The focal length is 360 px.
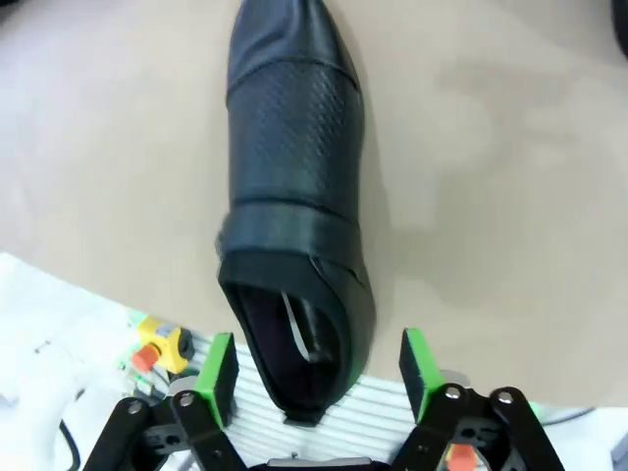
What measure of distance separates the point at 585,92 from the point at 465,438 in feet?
0.658

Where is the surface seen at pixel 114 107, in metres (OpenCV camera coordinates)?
(-0.180, -0.122, 0.270)

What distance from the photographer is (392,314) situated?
0.259 meters

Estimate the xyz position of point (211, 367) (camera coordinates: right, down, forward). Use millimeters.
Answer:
(-35, 43, 113)

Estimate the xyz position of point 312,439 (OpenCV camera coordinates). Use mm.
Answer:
(-3, 352, 571)

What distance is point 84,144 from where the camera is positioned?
30.0 cm

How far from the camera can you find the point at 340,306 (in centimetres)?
16.5

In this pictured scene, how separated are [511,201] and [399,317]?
11.7cm

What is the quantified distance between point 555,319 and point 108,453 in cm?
27.3

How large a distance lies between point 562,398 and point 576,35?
11.13 inches

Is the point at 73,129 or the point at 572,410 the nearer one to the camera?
the point at 73,129

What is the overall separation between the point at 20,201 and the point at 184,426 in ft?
1.689

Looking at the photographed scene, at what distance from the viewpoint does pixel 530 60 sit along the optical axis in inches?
6.35

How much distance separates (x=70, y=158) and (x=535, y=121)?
42.2 centimetres

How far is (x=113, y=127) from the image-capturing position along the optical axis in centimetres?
27.8

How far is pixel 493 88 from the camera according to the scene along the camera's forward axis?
17.7 cm

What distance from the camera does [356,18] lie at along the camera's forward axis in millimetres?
186

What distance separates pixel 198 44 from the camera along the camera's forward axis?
8.80 inches

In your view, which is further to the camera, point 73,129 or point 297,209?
point 73,129

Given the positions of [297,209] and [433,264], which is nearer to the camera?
[297,209]

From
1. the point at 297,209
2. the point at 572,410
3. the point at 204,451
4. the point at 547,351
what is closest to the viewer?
the point at 204,451

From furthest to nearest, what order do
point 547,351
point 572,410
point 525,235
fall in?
point 572,410 > point 547,351 > point 525,235

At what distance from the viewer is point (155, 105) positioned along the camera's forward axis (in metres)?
0.256
